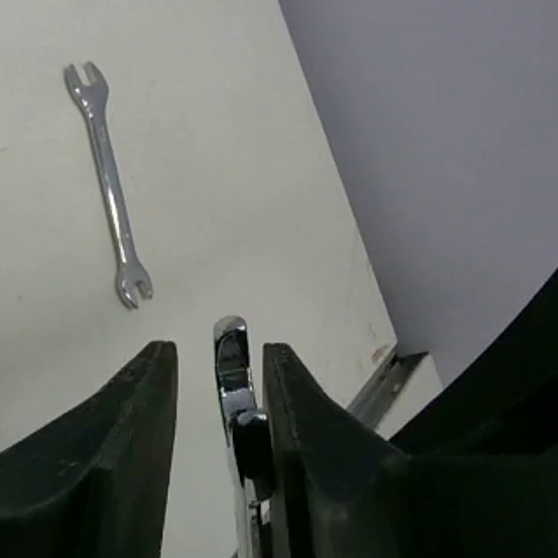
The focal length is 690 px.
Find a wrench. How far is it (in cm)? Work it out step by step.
Pixel: (132, 280)
Edges: (86, 84), (138, 297)
Span in pixels = √((138 - 86)² + (297 - 84)²) = 219 px
Real span ≈ 12.9 cm
Depth = focal length × real span / span in pixels = 690 × 12.9 / 219 = 40.6 cm
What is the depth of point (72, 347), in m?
0.354
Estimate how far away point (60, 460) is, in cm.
8.3
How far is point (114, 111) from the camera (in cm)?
42.3
